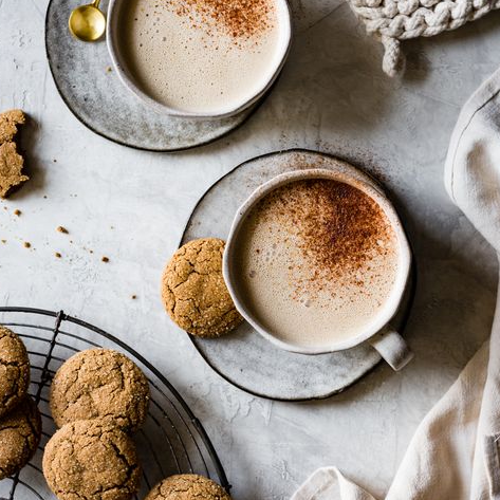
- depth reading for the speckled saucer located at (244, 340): 0.787 m
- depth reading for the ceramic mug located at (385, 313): 0.735 m
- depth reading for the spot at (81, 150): 0.813 m
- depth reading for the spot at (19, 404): 0.789 m
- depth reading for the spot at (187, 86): 0.758 m
